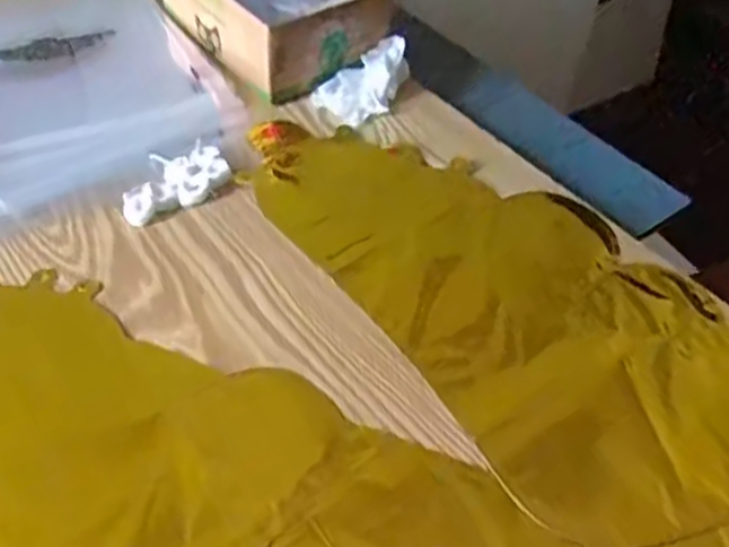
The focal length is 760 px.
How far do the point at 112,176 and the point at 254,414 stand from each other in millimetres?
229

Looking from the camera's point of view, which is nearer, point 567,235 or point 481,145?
point 567,235

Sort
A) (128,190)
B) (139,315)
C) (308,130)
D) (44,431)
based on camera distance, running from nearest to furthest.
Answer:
1. (44,431)
2. (139,315)
3. (128,190)
4. (308,130)

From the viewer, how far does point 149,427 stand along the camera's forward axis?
1.313 feet

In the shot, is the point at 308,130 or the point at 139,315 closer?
the point at 139,315

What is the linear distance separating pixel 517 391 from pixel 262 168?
25.0 centimetres

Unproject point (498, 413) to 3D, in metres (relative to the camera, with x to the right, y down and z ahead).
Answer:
(0.079, 0.082, 0.448)

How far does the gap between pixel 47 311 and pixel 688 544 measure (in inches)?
14.93

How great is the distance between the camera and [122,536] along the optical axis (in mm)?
363

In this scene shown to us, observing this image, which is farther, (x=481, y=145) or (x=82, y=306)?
(x=481, y=145)

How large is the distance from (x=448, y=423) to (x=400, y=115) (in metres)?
0.298

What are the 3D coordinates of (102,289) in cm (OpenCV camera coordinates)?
(-16.3, 1.0, 47.0)

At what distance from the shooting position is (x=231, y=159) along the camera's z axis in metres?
0.569

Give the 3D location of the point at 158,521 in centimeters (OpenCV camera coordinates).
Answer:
(-10.0, 12.1, 37.0)

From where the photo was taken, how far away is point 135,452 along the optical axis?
0.391 m

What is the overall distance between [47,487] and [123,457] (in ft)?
0.123

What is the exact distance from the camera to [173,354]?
0.438m

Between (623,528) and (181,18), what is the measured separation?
21.63 inches

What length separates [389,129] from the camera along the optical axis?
61.3cm

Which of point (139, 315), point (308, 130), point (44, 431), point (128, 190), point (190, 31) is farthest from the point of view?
point (190, 31)

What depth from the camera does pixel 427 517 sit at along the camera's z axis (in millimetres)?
389

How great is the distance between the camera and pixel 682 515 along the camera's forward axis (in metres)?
0.399

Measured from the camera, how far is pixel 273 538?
1.204ft
